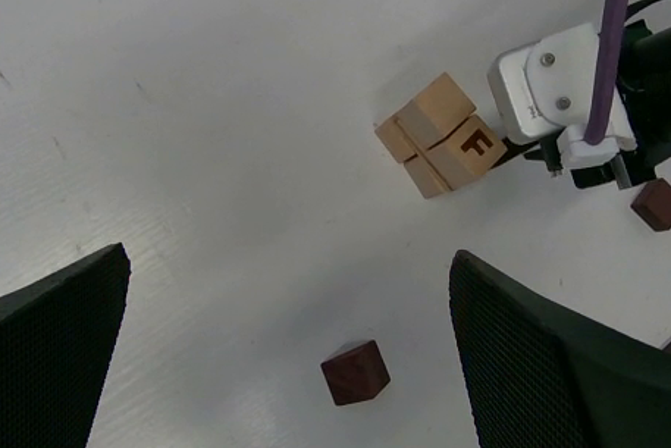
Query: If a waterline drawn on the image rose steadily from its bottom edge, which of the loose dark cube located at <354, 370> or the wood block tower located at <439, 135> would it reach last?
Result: The wood block tower
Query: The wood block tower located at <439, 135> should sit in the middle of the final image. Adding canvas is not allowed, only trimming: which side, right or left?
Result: Left
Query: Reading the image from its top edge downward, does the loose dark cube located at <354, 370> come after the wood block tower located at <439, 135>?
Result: Yes
